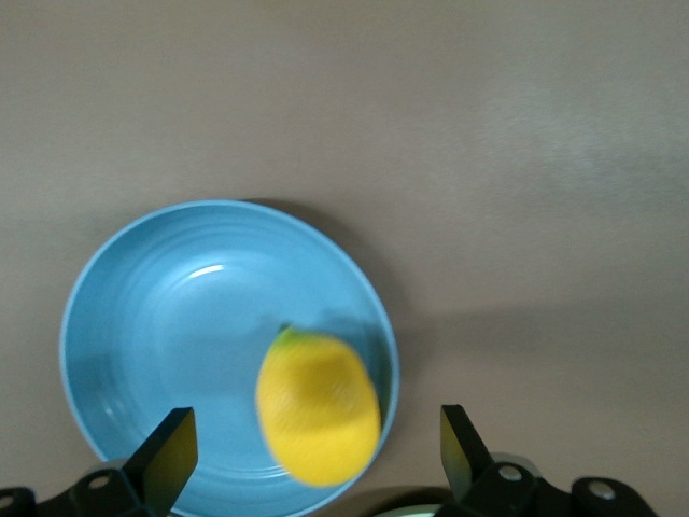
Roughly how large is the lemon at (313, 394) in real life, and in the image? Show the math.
Real span ≈ 8.6 cm
Opposite edges: (294, 330), (340, 483)
Span in pixels = sqrt((340 - 294)^2 + (483 - 330)^2) = 160 px
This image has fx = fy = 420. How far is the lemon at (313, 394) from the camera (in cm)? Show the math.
Depth = focal length * real span / span in pixels = 420 * 8.6 / 160 = 22.6 cm
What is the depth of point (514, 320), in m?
0.25
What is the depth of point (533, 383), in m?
0.25
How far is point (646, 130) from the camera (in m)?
0.22
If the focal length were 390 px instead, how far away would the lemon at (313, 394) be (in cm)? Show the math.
Depth = focal length * real span / span in pixels = 390 * 8.6 / 160 = 21.0 cm
